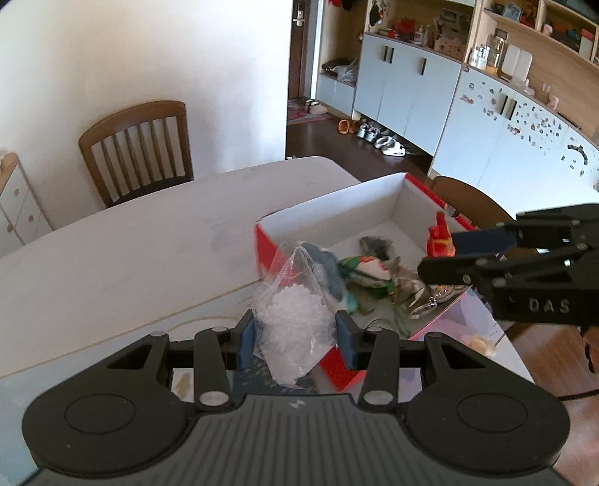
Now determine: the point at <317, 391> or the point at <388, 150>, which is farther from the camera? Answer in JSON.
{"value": "point at <388, 150>"}
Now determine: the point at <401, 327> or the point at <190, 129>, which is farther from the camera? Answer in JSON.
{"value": "point at <190, 129>"}
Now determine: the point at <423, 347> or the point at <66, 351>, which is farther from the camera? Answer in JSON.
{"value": "point at <66, 351>"}
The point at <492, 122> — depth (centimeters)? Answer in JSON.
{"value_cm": 137.1}
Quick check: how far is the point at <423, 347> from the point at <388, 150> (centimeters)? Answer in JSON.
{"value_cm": 240.8}
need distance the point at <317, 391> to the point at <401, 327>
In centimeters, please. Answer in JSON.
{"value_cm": 14.6}
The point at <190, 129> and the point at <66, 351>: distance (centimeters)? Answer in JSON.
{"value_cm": 107.8}
